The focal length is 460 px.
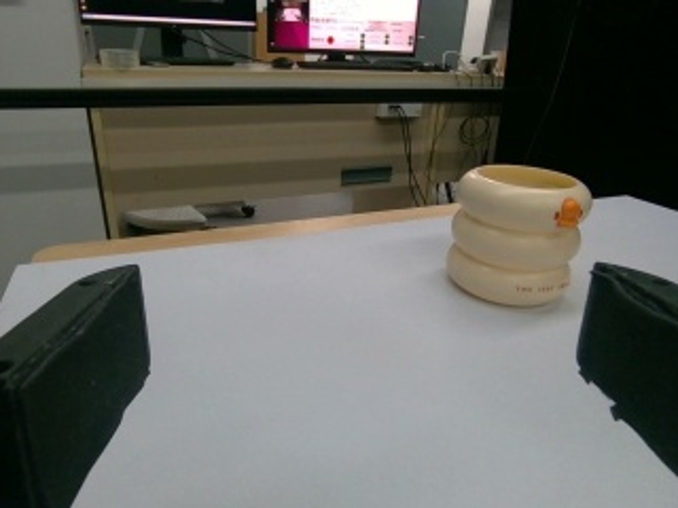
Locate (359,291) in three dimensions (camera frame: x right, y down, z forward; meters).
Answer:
(0.017, 0.032, 0.401)

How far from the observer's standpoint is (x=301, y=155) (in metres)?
1.586

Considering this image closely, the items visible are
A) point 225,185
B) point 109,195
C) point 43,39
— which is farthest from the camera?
point 225,185

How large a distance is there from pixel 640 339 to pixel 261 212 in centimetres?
224.5

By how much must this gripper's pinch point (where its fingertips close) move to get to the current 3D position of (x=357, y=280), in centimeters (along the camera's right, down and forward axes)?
(1.3, 1.6, 30.4)

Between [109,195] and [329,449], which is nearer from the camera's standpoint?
[329,449]

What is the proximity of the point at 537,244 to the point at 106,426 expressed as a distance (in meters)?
0.346

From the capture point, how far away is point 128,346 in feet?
0.268

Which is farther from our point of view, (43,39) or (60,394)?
(43,39)

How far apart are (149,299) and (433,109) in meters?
1.549

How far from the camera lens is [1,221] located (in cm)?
125.2

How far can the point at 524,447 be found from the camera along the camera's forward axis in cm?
24.9

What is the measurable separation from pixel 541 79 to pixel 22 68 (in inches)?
58.83

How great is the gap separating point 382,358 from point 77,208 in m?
1.305

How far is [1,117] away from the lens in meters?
1.162

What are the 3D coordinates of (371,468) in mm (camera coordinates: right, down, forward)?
(16, 107, 229)

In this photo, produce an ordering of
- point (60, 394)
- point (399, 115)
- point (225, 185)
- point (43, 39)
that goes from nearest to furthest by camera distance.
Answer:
1. point (60, 394)
2. point (43, 39)
3. point (225, 185)
4. point (399, 115)

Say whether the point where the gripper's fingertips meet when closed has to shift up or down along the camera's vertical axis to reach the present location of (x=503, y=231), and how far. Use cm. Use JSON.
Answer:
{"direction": "up", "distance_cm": 2.5}

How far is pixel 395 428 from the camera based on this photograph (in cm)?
25.6

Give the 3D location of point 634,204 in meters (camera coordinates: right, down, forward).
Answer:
(0.428, -0.072, 0.690)

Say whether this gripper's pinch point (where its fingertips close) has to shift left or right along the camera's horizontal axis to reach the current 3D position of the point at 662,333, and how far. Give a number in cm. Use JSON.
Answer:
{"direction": "right", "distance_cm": 4.6}

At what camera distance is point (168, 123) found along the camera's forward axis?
1360 millimetres

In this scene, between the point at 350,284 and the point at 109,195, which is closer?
the point at 350,284

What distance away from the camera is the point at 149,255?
440 mm

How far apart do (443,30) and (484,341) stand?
16.132ft

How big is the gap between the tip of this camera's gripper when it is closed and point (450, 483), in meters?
0.161

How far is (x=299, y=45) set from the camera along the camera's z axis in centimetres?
174.5
